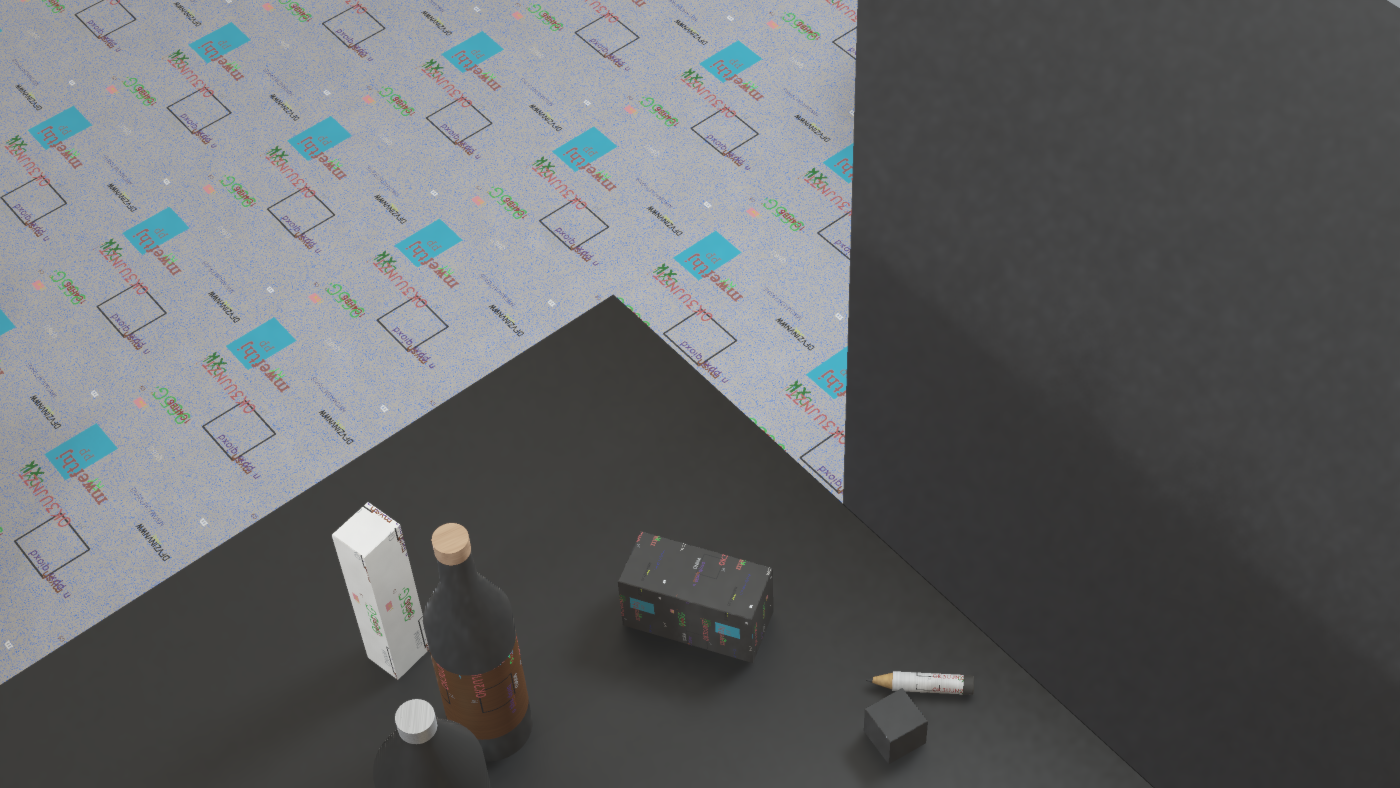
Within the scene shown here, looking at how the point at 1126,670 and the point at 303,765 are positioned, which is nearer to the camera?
the point at 303,765

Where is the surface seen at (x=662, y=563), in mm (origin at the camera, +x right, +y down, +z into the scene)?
(-35, 157, 1986)

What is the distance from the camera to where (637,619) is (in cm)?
201.6

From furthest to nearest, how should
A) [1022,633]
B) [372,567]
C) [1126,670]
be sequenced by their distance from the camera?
[1022,633], [1126,670], [372,567]

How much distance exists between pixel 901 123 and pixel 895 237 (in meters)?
0.183

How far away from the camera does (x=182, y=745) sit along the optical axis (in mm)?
1971

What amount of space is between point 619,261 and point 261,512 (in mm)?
700

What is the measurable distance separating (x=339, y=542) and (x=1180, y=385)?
0.879 m

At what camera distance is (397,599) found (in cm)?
192.9

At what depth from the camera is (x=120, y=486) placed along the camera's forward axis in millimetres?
3170

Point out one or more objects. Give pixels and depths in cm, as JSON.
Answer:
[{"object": "cube", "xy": [895, 725], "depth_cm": 191.1}, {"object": "box", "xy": [382, 589], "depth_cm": 189.9}]

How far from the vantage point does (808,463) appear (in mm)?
3152

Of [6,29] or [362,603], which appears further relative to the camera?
[6,29]

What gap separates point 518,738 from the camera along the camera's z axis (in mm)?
1941

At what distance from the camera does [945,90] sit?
88.31 inches

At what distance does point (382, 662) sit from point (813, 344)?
141.3 centimetres

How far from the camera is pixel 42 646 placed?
300.0 centimetres

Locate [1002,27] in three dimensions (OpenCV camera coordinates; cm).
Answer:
(29.7, -36.0, 210.4)
